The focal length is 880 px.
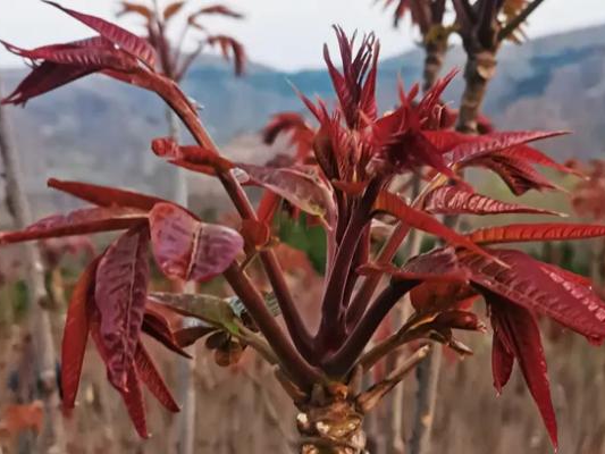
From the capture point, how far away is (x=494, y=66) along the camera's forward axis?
0.71 m

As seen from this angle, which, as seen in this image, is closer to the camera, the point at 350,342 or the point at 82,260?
the point at 350,342

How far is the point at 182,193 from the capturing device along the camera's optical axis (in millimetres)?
1165

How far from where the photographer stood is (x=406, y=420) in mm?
1810

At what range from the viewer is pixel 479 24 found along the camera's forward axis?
0.70m

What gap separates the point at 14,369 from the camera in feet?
5.63

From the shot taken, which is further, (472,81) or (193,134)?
(472,81)

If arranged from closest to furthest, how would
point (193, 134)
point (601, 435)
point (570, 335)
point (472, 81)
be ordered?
point (193, 134)
point (472, 81)
point (601, 435)
point (570, 335)

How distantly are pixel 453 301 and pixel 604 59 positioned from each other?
11.3ft

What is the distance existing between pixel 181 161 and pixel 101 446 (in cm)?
150

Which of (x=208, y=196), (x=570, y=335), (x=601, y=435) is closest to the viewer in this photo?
(x=601, y=435)

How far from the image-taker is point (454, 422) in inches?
65.0

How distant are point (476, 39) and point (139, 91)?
7.62 ft

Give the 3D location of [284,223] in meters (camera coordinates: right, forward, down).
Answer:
(-0.05, 2.18, -0.01)

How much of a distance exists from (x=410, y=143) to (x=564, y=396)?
1.47 m

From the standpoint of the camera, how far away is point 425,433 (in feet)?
2.74

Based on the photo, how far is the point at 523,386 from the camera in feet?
5.96

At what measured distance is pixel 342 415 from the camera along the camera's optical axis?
37 cm

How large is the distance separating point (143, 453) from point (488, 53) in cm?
99

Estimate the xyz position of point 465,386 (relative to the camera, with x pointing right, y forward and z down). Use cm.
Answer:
(34, 183, 33)

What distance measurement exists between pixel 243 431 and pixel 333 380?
1353mm

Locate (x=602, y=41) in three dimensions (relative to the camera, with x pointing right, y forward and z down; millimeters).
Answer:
(1175, 3434, -728)

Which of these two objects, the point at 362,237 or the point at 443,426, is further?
the point at 443,426
